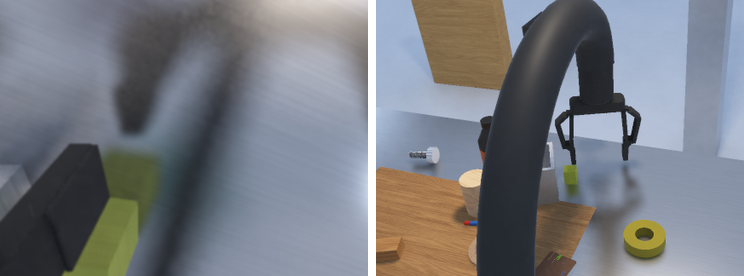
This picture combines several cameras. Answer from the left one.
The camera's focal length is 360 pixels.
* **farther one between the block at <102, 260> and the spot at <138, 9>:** block at <102, 260>
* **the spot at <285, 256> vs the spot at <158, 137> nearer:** spot at <158, 137>
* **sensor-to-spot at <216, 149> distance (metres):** 0.137
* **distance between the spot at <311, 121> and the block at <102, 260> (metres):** 0.088
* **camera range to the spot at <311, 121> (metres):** 0.122
